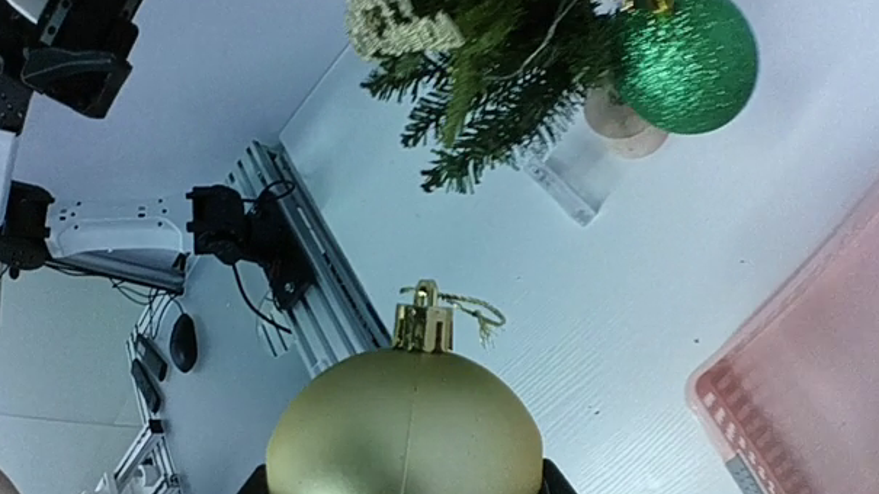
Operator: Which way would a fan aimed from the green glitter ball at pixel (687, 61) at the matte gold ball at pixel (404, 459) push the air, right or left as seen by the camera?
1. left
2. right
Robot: 1
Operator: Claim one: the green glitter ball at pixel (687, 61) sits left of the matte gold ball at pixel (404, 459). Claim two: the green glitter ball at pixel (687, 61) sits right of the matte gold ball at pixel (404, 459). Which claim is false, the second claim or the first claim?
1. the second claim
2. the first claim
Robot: 2
